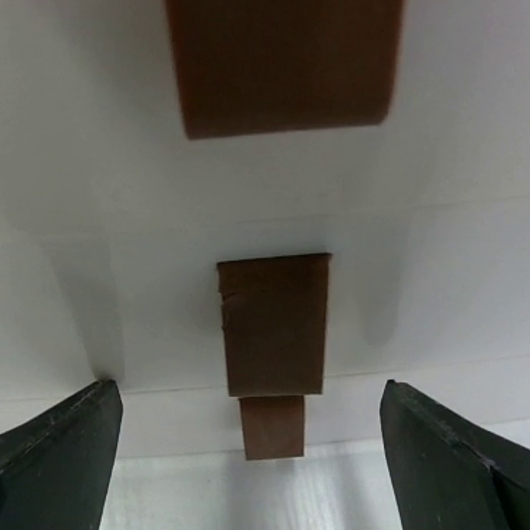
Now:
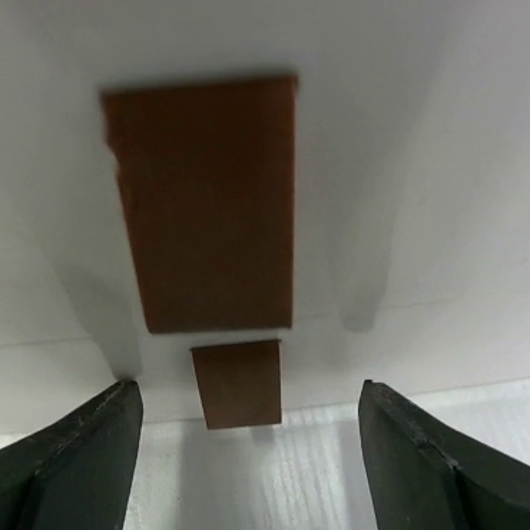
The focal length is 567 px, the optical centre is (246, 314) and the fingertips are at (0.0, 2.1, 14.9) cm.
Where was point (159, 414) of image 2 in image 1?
[204, 447]
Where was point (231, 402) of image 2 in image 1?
[267, 441]
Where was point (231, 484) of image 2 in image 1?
[260, 505]
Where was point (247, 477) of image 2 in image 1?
[272, 499]
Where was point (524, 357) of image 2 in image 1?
[504, 402]
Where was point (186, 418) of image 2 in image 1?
[225, 450]
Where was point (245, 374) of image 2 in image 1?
[278, 418]
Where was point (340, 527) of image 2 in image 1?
out of view
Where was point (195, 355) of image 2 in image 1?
[242, 403]
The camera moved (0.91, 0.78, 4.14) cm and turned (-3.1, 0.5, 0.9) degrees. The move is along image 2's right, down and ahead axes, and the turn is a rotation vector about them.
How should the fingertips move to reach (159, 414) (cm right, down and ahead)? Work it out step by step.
In image 1: (204, 447)
Lens distortion: small
With the camera's turn undone = (204, 447) rotated by (3.1, -0.5, -0.9) degrees = (201, 416)
Disparity in x = 201 - 159 = 42 px
Pixels from centre = 201 - 246 = -45 px
Depth = (focal length * move right - pixels from centre * move ahead) / disparity = (567 * 0.91 - (-45) * 4.14) / 42 = (515.97 - (-186.3)) / 42 = 702.27 / 42 = 16.7 cm
Right of the camera = (x - centre x) * depth / focal length = (159 - 246) * 16.7 / 567 = -2.6 cm
Down from the camera = (y - centre y) * depth / focal length = (414 - 314) * 16.7 / 567 = 2.9 cm
From the fingertips = (right, down, depth) - fingertips = (-2.6, 2.9, 16.7) - (0.0, 2.1, 14.9) = (-2.6, 0.8, 1.8) cm
Between the fingers? no
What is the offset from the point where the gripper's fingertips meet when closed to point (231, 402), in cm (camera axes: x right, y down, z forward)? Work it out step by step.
In image 1: (267, 441)
Lens distortion: small
With the camera's turn undone = (267, 441) rotated by (3.1, -0.5, -0.9) degrees = (264, 409)
Disparity in x = 264 - 231 = 33 px
Pixels from centre = 264 - 246 = 18 px
Depth = (focal length * move right - pixels from centre * move ahead) / disparity = (567 * 0.91 - 18 * 4.14) / 33 = (515.97 - 74.52) / 33 = 441.45 / 33 = 13.4 cm
Right of the camera = (x - centre x) * depth / focal length = (231 - 246) * 13.4 / 567 = -0.4 cm
Down from the camera = (y - centre y) * depth / focal length = (402 - 314) * 13.4 / 567 = 2.1 cm
From the fingertips = (right, down, depth) - fingertips = (-0.4, 2.1, 13.4) - (0.0, 2.1, 14.9) = (-0.4, 0.0, -1.5) cm
Between the fingers? maybe
